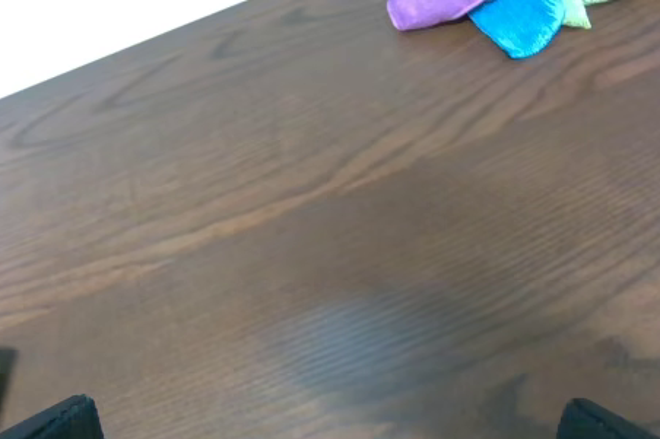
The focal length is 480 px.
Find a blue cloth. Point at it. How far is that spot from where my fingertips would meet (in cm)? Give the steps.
Where the fingertips would meet: pixel (321, 434), depth ~ 9.5 cm
Blue cloth: pixel (520, 22), depth ~ 42.4 cm
Forward = object depth - fingertip depth = 42.4 - 9.5 = 32.9 cm
Right of the fingertips ~ 17.9 cm
Down from the fingertips ~ -25.0 cm
Total distance = sqrt(forward**2 + right**2 + down**2) = sqrt(32.9**2 + 17.9**2 + (-25.0)**2) = 45.0 cm
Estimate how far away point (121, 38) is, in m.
0.575
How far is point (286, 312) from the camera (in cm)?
32.8
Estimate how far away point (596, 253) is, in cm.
30.6
